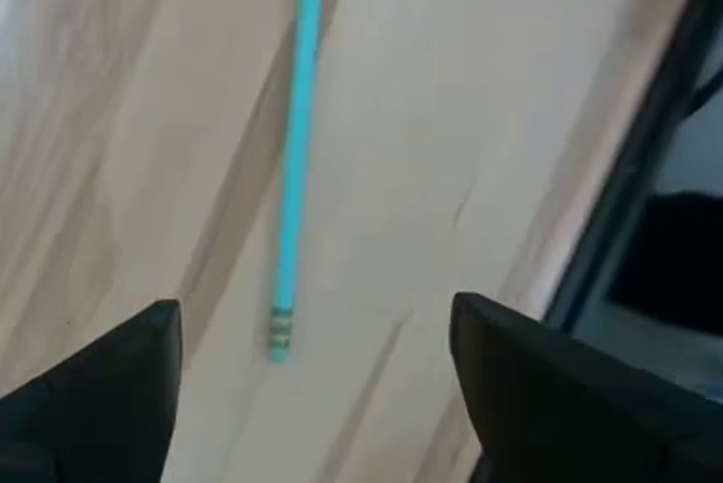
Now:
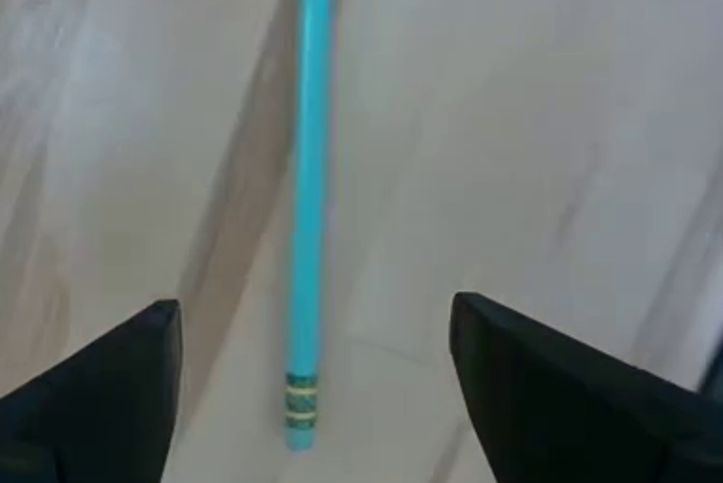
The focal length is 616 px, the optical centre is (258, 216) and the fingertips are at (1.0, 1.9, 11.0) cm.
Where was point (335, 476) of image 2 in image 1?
[302, 381]
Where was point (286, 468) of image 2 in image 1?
[268, 377]
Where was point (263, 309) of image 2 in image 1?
[257, 259]
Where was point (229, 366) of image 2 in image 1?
[231, 302]
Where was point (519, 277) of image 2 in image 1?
[429, 245]
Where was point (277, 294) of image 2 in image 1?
[267, 250]
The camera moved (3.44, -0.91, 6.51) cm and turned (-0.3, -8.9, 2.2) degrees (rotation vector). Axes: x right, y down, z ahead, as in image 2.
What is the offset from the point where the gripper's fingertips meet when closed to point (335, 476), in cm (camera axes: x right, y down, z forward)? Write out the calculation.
In image 1: (302, 381)
Lens distortion: small
Corrected for the turn = (302, 381) rotated by (0.3, 8.9, -2.2) degrees = (406, 378)
Shift in y = 378 - 476 = -98 px
Pixels from centre = 378 - 216 = 162 px
Depth = (focal length · move down - pixels from centre · move ahead) / shift = (616 · (-0.91) - 162 · 6.51) / (-98) = (-560.56 - 1054.62) / (-98) = -1615.18 / (-98) = 16.5 cm
Right of the camera = (x - centre x) · depth / focal length = (335 - 258) · 16.5 / 616 = 2.1 cm
Down from the camera = (y - centre y) · depth / focal length = (476 - 216) · 16.5 / 616 = 7.0 cm
From the fingertips = (right, down, depth) - fingertips = (2.1, 7.0, 16.5) - (1.0, 1.9, 11.0) = (1.1, 5.1, 5.5) cm
Between the fingers? no
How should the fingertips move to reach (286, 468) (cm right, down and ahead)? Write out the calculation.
In image 1: (268, 377)
Lens distortion: small
Corrected for the turn = (268, 377) rotated by (0.3, 8.9, -2.2) degrees = (371, 374)
Shift in y = 374 - 468 = -94 px
Pixels from centre = 374 - 216 = 158 px
Depth = (focal length · move down - pixels from centre · move ahead) / shift = (616 · (-0.91) - 158 · 6.51) / (-94) = (-560.56 - 1028.58) / (-94) = -1589.14 / (-94) = 16.9 cm
Right of the camera = (x - centre x) · depth / focal length = (286 - 258) · 16.9 / 616 = 0.8 cm
Down from the camera = (y - centre y) · depth / focal length = (468 - 216) · 16.9 / 616 = 6.9 cm
From the fingertips = (right, down, depth) - fingertips = (0.8, 6.9, 16.9) - (1.0, 1.9, 11.0) = (-0.2, 5.0, 5.9) cm
Between the fingers? no
